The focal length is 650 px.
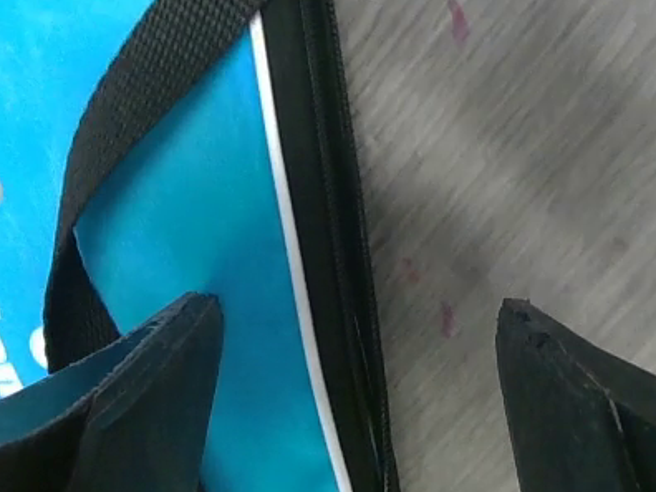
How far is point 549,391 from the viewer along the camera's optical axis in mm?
101

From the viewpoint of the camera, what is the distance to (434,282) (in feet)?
0.536

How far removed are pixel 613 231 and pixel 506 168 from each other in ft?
0.096

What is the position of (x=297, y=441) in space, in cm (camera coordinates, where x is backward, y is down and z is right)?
(-15.0, 4.5, -0.7)

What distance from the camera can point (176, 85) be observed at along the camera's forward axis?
0.138m

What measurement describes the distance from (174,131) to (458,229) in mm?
70

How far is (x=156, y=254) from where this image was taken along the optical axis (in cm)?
14.7

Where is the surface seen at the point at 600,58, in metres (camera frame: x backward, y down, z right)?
(-0.143, -0.043, 0.062)

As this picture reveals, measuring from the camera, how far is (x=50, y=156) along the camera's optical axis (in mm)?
148

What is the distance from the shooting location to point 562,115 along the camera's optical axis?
14.8 cm

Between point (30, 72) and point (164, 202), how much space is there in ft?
0.138

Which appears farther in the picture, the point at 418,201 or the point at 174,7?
the point at 418,201

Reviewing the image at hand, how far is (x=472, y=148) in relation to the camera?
15.5cm

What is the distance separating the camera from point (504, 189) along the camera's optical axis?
6.08 inches

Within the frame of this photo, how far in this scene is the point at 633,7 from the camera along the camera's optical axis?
139 millimetres

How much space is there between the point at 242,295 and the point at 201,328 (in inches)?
0.66

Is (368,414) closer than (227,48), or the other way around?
(227,48)

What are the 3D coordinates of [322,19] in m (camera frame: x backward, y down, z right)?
(-0.148, -0.052, -0.001)

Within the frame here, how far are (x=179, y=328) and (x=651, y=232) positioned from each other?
107 mm
